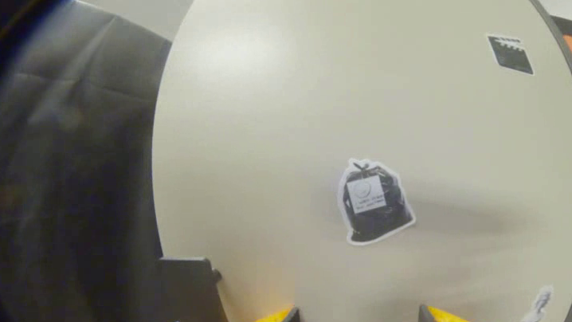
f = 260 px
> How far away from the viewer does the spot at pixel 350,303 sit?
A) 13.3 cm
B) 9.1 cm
A)
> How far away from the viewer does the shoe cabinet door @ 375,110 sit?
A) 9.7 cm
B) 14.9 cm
B)
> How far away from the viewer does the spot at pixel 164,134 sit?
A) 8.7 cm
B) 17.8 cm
B)
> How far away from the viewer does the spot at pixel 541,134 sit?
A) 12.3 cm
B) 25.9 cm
A)
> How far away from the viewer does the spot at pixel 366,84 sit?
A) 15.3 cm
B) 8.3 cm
A)
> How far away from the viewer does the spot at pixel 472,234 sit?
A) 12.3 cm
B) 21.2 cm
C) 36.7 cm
A)
